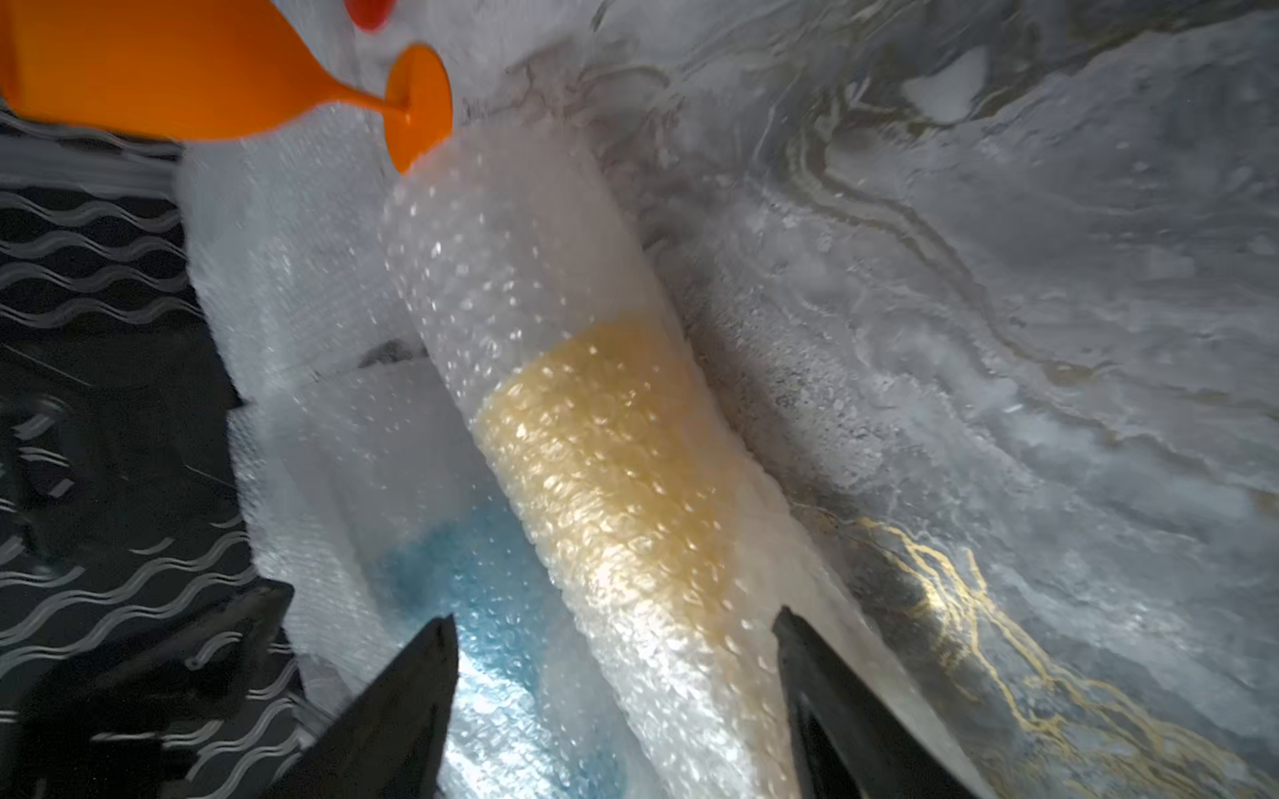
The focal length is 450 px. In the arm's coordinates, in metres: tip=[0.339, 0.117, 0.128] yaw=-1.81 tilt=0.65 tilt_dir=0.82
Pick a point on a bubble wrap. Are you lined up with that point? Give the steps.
Bubble wrap: pixel (677, 553)
Where the gripper would land if lowered straight down: (736, 529)
Error right in the picture ≈ -0.015 m
Error up in the picture ≈ -0.007 m
Picture right, in the arm's axes = (cos(yaw), sin(yaw)) = (cos(-1.81), sin(-1.81)) = (-0.237, -0.972)
Picture up, in the arm's axes = (-sin(yaw), cos(yaw)) = (0.972, -0.237)
Move = error right × picture right + error up × picture up = -0.015 × (-0.237, -0.972) + (-0.007) × (0.972, -0.237) = (-0.003, 0.016) m
New position = tip + move = (0.339, 0.117) + (-0.003, 0.016) = (0.336, 0.133) m
Length of the move = √((-0.003)² + 0.016²) = 0.016 m
Lined up (within 0.02 m)? 0.016 < 0.02, so yes
